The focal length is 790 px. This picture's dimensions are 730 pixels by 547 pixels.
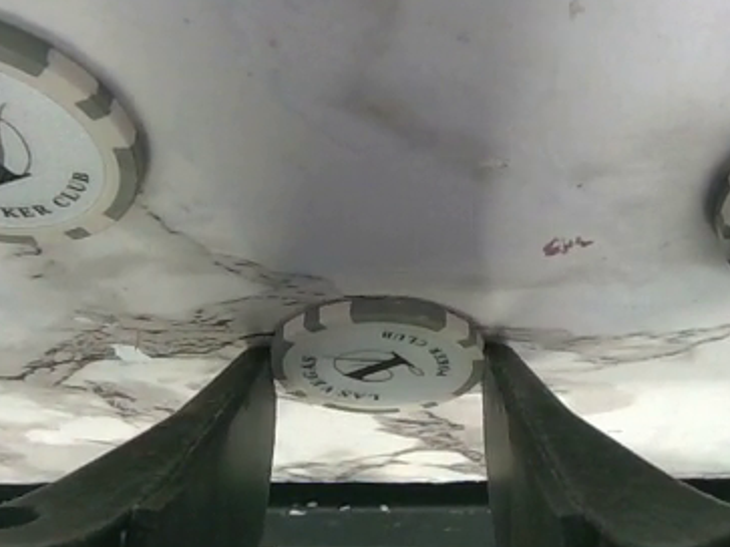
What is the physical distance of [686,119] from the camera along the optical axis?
96mm

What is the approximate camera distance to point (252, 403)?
4.46 inches

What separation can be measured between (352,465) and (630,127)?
0.416 feet

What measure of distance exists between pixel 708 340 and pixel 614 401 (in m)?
0.029

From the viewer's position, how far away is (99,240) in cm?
12.0

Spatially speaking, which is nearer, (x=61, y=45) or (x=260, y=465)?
(x=61, y=45)

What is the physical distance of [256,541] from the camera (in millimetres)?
112

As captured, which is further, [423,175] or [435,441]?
[435,441]

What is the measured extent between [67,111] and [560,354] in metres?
0.096

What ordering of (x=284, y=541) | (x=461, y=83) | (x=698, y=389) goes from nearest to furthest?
(x=461, y=83), (x=698, y=389), (x=284, y=541)

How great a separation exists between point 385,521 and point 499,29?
0.192 meters

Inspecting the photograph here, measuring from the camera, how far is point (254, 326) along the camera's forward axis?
141mm

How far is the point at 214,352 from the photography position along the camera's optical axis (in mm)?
150

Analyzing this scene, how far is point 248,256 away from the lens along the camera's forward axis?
123 mm

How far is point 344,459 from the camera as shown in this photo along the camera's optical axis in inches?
7.73

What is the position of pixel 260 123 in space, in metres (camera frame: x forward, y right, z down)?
(0.099, -0.013, -0.019)

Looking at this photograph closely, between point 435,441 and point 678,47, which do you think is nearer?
point 678,47

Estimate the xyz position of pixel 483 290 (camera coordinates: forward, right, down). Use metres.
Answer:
(0.130, 0.020, 0.003)

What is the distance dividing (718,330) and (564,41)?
3.03 inches

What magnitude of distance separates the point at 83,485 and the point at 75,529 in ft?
0.057

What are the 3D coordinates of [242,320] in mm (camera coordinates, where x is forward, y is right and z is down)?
(140, -21, 8)

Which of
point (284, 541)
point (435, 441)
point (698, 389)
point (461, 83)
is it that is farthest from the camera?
point (284, 541)

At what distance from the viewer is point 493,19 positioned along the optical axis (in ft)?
0.276
